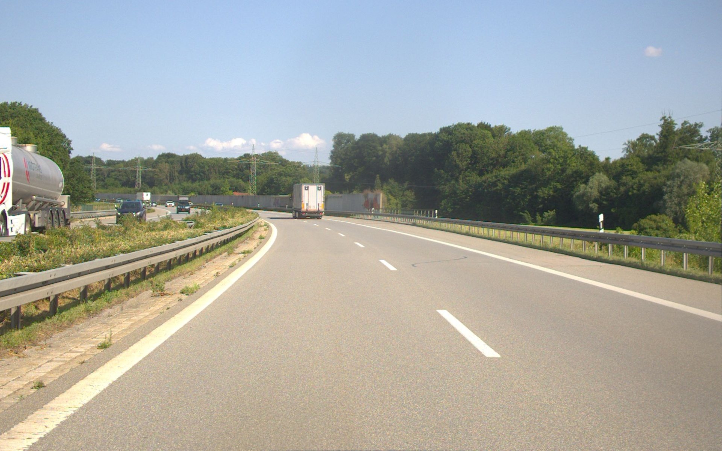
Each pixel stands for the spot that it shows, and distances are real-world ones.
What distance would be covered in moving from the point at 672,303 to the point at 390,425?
462 inches

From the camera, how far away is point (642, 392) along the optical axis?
34.2 ft

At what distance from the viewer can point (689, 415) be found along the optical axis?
30.6ft

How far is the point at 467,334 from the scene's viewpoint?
49.5 ft

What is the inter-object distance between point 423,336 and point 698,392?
189 inches

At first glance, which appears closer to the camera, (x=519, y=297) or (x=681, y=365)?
(x=681, y=365)

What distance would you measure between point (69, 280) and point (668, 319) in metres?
7.87

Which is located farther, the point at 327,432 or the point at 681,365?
the point at 681,365

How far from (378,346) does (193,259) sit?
1745 centimetres

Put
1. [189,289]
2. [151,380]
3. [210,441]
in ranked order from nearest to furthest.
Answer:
[210,441] < [151,380] < [189,289]

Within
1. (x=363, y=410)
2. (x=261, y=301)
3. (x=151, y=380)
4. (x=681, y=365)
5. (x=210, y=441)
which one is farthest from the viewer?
(x=261, y=301)

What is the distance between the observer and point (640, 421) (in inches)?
357

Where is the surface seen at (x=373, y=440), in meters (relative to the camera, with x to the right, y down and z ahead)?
(0.10, 1.41, 8.32)

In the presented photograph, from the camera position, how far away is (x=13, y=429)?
8.74 m

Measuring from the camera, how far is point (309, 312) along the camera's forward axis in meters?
18.1

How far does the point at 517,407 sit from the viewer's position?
966 cm

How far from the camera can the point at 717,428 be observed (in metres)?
8.75

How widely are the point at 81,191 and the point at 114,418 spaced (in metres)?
47.1

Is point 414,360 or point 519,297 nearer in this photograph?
point 414,360

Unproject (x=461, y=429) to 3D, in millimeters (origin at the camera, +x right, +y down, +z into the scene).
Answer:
(698, 1403, 8711)

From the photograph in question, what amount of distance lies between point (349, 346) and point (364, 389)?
10.9ft

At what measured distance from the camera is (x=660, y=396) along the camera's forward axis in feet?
33.4

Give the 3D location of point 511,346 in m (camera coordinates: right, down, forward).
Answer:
(1.65, 1.34, 13.86)
